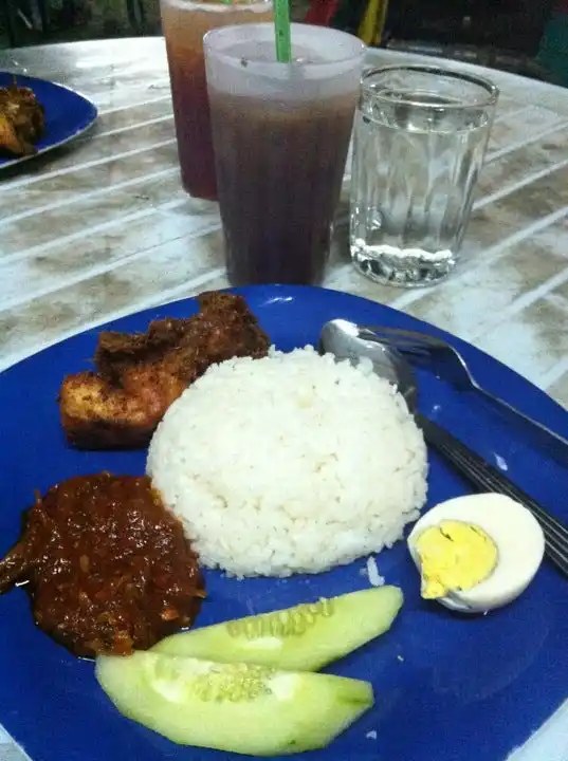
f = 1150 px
> Compute the depth of the hard-boiled egg half at x=476, y=552 in camera coordinates. (Unit: m)
Looks like 0.426 meters.
> Given the glass of brown drink at x=280, y=146 and the white rice at x=289, y=463, return the one farther from the camera.
Farther: the glass of brown drink
> Tell me if the white rice at x=289, y=463 would slide into a 0.17 meters opening without touching the sides. (Y/N)
Y.
